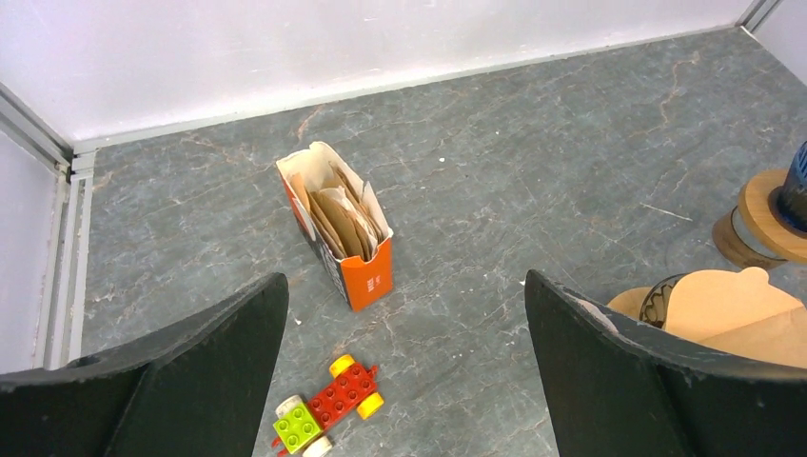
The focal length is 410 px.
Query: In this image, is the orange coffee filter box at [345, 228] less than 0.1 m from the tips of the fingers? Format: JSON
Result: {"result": false}
